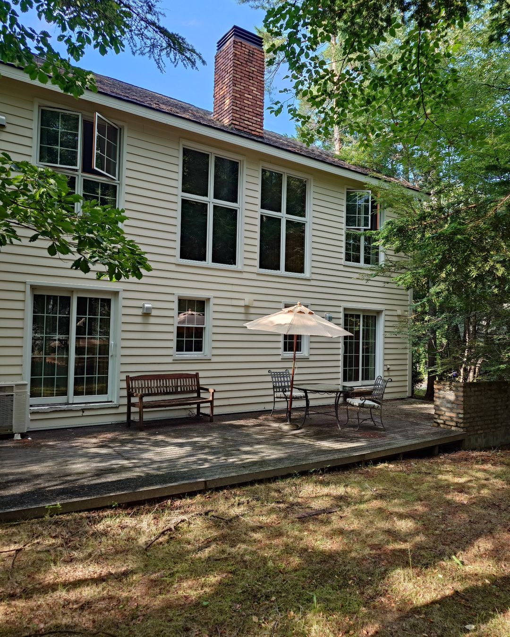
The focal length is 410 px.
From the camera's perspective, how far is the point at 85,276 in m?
6.80

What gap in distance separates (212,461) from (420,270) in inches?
209

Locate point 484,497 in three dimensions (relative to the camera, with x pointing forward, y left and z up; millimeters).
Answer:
(4793, -2665, -2079)

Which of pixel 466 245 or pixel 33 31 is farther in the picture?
pixel 466 245

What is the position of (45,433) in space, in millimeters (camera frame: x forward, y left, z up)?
(6281, 3191, -1748)

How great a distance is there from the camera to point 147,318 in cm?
741

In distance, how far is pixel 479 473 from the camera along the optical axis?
5703mm

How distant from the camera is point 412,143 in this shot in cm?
796

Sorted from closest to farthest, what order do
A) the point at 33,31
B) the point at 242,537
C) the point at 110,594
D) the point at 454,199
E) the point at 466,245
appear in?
the point at 110,594
the point at 242,537
the point at 33,31
the point at 466,245
the point at 454,199

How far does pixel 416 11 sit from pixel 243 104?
5128mm

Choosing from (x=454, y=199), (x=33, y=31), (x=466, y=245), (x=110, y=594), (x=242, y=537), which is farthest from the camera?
(x=454, y=199)

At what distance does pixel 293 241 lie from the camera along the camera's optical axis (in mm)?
9453

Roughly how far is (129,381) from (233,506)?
3.52 meters

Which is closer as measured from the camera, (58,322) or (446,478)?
(446,478)

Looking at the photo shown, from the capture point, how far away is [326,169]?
31.0ft

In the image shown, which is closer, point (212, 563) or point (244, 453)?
point (212, 563)

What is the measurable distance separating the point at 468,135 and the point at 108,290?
759cm

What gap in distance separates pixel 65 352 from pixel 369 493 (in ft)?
16.6

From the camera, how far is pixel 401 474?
544 centimetres

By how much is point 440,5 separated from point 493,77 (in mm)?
5485

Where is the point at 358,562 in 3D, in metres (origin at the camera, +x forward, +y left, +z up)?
(3.23, -0.81, -1.91)

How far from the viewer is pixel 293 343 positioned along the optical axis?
9453mm

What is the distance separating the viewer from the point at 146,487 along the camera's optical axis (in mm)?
3990
